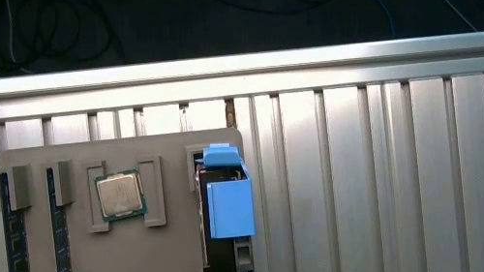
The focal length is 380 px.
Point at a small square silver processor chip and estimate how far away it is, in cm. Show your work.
Pixel: (119, 190)
Edge pixels: (116, 174), (124, 215)
Size in pixels = sqrt((124 - 116)^2 + (215 - 174)^2) = 42 px
Actual size ≈ 3.4 cm
Depth = focal length * actual size / size in pixels = 380 * 3.4 / 42 = 30.8 cm
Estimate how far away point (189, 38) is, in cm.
115.6
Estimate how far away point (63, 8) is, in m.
1.144
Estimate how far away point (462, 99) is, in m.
0.344
